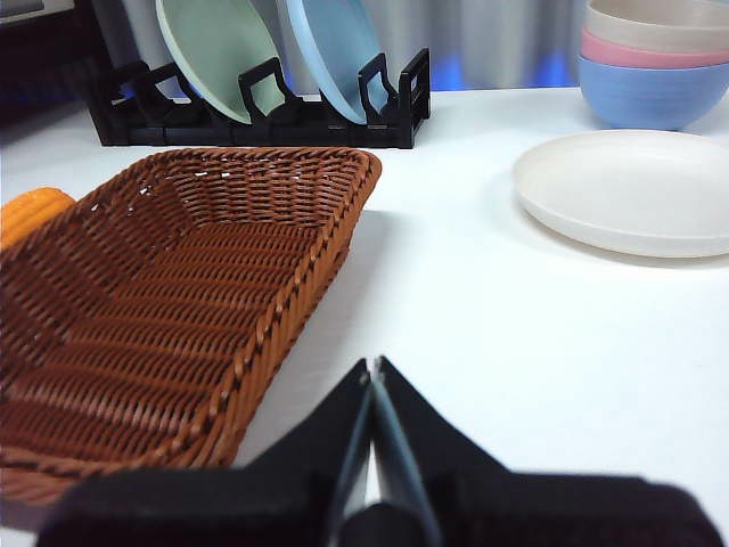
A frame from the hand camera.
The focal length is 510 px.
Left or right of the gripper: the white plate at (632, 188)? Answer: Right.
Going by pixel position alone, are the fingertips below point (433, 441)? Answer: No.
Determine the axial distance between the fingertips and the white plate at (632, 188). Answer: Approximately 30.6 cm.
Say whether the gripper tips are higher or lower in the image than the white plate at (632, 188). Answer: Lower.
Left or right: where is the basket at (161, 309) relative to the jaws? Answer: Left.
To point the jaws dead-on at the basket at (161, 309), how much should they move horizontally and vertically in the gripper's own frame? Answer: Left by 13.5 cm / down by 6.9 cm.
